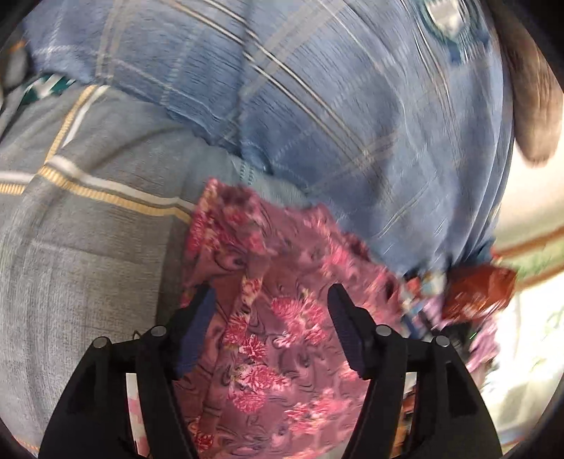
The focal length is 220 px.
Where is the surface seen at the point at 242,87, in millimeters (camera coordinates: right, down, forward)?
(-28, -130, 165)

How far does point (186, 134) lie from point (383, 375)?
227 millimetres

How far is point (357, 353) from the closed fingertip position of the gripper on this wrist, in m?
0.070

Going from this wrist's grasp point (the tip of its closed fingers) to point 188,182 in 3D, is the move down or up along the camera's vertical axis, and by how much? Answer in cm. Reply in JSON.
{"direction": "up", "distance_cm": 7.5}

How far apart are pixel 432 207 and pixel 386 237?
0.372 ft

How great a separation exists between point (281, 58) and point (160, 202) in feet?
0.516

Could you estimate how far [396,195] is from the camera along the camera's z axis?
29.5 cm

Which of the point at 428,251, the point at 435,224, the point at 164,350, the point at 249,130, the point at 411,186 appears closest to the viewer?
the point at 164,350

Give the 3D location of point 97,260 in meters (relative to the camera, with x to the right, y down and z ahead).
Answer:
(-0.114, 0.019, 0.107)

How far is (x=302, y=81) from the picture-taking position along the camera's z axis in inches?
6.40

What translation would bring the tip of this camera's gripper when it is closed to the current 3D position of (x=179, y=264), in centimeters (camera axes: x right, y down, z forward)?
(-6.8, -1.0, 1.7)

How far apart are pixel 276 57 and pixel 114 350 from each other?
22.4 cm

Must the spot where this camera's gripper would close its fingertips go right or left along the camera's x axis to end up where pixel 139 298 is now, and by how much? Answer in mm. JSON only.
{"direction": "left", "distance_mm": 89}

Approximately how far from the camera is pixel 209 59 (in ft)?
0.449

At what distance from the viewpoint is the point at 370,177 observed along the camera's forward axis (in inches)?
10.31

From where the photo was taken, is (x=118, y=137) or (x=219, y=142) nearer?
(x=118, y=137)

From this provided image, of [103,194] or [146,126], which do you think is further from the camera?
[146,126]

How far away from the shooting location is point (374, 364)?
6.2cm

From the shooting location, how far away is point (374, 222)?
1.121ft

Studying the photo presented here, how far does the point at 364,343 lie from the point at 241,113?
0.682 ft

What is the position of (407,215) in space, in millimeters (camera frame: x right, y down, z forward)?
(243, -28, 338)

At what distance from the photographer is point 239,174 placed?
0.729ft

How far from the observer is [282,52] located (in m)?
0.139

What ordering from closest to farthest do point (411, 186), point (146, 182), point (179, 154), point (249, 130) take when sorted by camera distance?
point (146, 182) < point (179, 154) < point (249, 130) < point (411, 186)

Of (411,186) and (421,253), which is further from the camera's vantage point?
(421,253)

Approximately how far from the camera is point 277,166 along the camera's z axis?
9.97 inches

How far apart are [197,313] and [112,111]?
17.5cm
